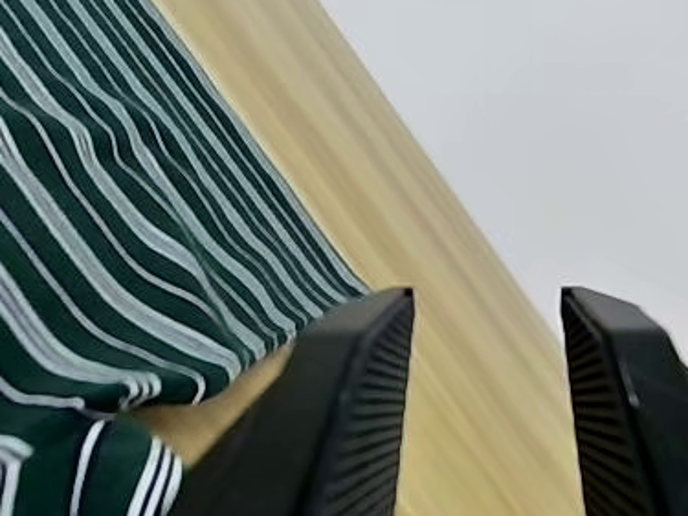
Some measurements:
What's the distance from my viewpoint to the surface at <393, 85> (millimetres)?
658
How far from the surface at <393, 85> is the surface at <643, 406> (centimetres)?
63.8
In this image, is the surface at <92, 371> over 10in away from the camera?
No
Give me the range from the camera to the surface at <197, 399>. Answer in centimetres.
20.0
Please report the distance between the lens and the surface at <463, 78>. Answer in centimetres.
63.2
